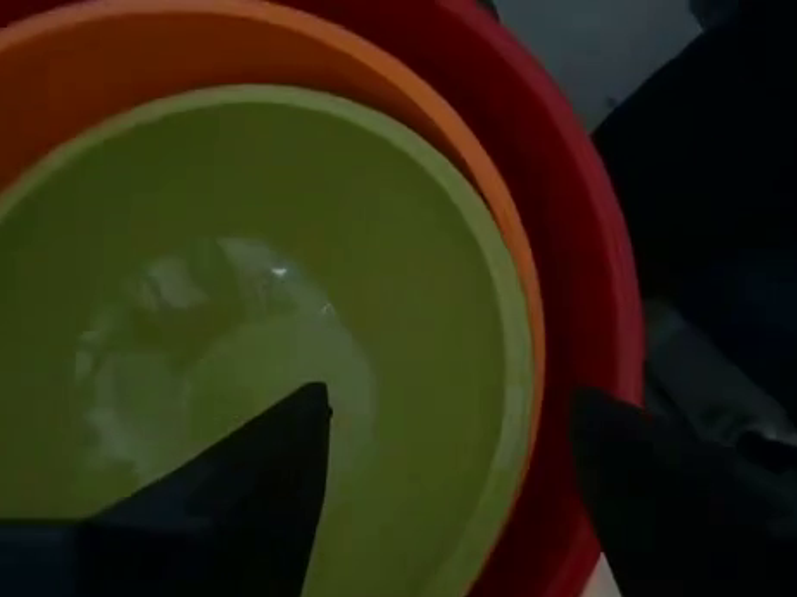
In the wrist camera image, what side-to-side and up-down translation aligns the tool tip with the red bowl near (439, 33)? Round it. Write numbers in words.
=> left zero inches, then up three inches
Does the TCP fall short of the red bowl near (439, 33) after 1 inch along its heading?
=> yes
